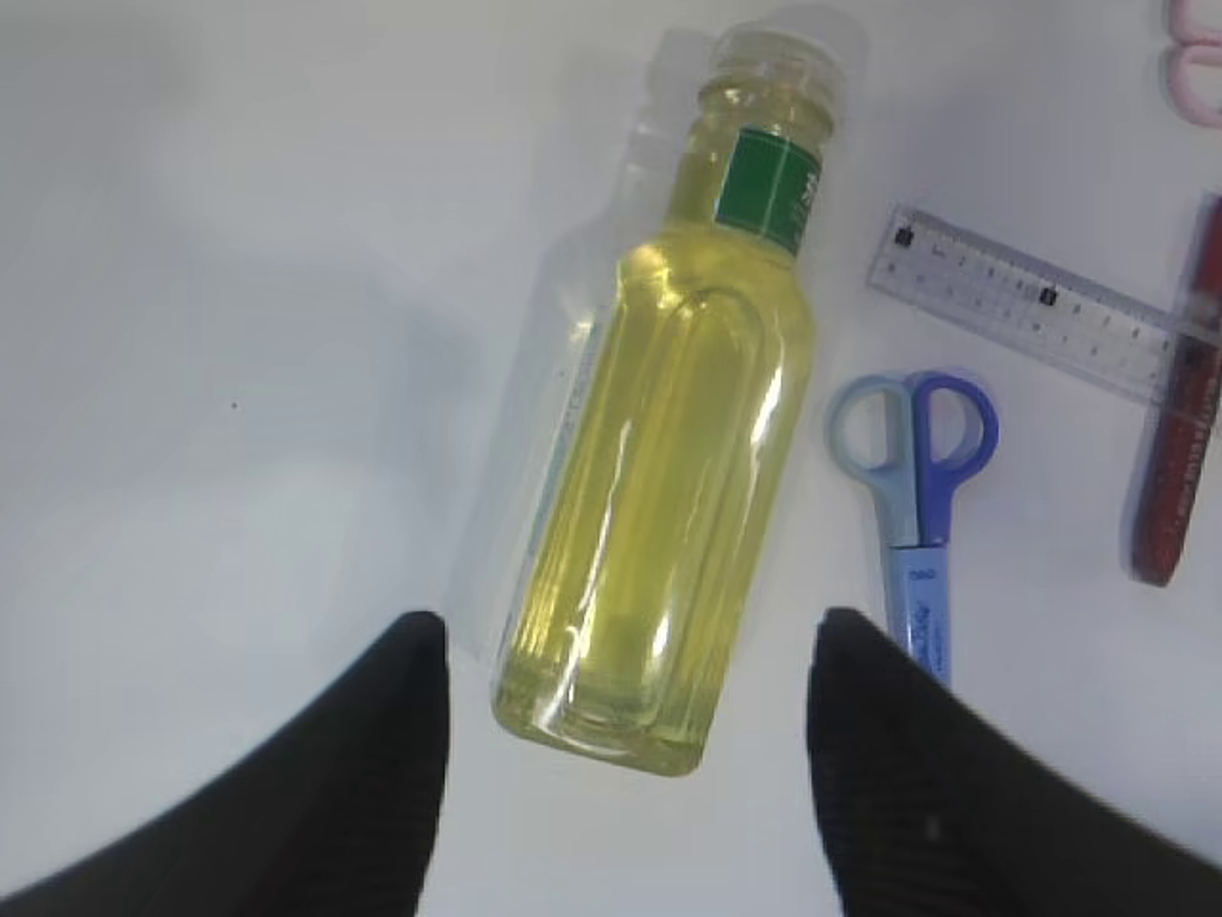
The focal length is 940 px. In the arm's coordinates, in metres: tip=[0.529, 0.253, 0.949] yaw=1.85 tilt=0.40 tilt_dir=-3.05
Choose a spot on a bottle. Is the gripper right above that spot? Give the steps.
Bottle: pixel (652, 524)
Going straight down, the gripper lands at: (585, 564)
Error right in the picture ≈ 0.017 m
Error up in the picture ≈ 0.011 m
Picture right, in the arm's axes = (cos(yaw), sin(yaw)) = (cos(1.85), sin(1.85)) = (-0.276, 0.961)
Picture up, in the arm's axes = (-sin(yaw), cos(yaw)) = (-0.961, -0.276)
Move = error right × picture right + error up × picture up = 0.017 × (-0.276, 0.961) + 0.011 × (-0.961, -0.276) = (-0.015, 0.013) m
Goal = tip + move = (0.529, 0.253) + (-0.015, 0.013) = (0.514, 0.266) m
Length of the move = √((-0.015)² + 0.013²) = 0.01985 m
Lined up (within 0.02 m)? 0.01985 < 0.02, so yes
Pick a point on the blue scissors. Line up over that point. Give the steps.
Blue scissors: pixel (913, 488)
Going straight down, the gripper lands at: (585, 564)
Error right in the picture ≈ 0.107 m
Error up in the picture ≈ 0.019 m
Picture right, in the arm's axes = (cos(yaw), sin(yaw)) = (cos(1.85), sin(1.85)) = (-0.276, 0.961)
Picture up, in the arm's axes = (-sin(yaw), cos(yaw)) = (-0.961, -0.276)
Move = error right × picture right + error up × picture up = 0.107 × (-0.276, 0.961) + 0.019 × (-0.961, -0.276) = (-0.048, 0.098) m
Goal = tip + move = (0.529, 0.253) + (-0.048, 0.098) = (0.481, 0.351) m
Length of the move = √((-0.048)² + 0.098²) = 0.109 m
Lined up already (within 0.02 m)? 0.109 ≥ 0.02, so no
